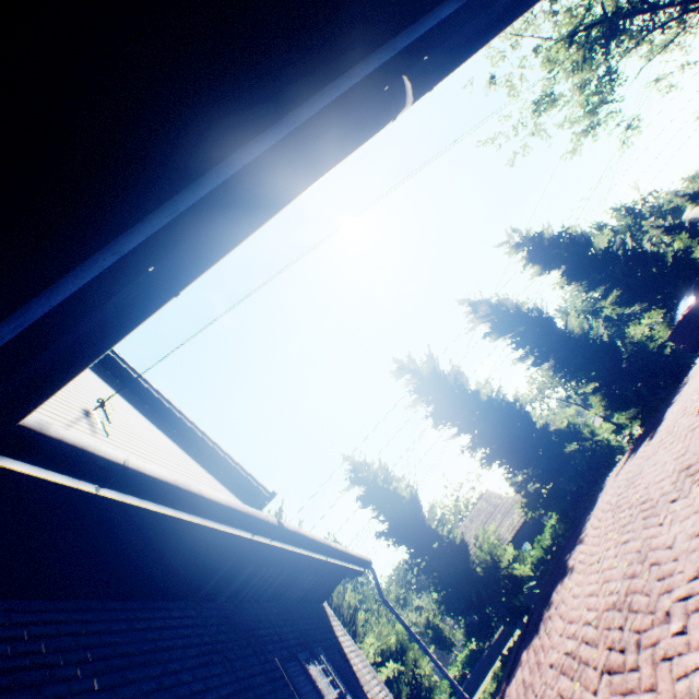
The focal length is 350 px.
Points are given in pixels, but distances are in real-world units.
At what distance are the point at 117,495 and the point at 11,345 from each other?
1.51 m

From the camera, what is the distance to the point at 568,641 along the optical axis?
13.7 feet

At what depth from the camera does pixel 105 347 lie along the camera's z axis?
2156mm

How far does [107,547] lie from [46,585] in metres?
0.46

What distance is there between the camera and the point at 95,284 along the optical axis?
6.47 feet

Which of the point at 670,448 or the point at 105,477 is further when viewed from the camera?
the point at 670,448

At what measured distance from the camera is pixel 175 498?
3.14 metres

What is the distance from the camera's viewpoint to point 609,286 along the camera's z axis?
1836cm

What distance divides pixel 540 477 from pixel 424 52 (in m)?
14.7

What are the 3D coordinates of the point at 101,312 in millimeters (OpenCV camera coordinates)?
(-1486, -219, 2090)

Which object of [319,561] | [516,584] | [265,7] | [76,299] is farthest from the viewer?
[516,584]

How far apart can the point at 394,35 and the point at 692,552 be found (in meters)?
4.83

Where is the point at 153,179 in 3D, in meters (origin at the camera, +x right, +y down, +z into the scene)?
(-1.20, -1.04, 2.14)

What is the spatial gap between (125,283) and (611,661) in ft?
15.7

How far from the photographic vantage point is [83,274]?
6.59 ft

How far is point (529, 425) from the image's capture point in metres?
15.0

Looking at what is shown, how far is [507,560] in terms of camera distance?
12969mm

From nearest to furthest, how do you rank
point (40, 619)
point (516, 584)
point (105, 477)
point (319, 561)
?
point (105, 477)
point (40, 619)
point (319, 561)
point (516, 584)

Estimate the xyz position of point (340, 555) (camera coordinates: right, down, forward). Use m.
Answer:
(-0.18, 3.99, 6.78)

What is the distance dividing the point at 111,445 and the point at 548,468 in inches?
578

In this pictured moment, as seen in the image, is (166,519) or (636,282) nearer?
(166,519)

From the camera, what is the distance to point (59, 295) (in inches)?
76.7

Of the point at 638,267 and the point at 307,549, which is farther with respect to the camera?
the point at 638,267
